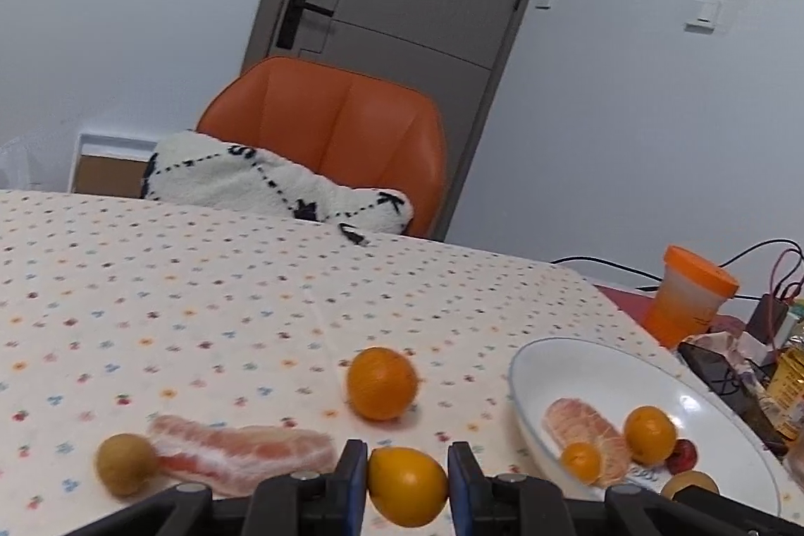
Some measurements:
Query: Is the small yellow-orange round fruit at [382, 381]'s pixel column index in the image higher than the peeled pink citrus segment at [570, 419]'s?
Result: no
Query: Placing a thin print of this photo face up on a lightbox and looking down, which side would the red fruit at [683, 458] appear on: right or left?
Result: right
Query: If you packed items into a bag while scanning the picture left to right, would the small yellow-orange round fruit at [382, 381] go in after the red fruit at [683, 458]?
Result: no
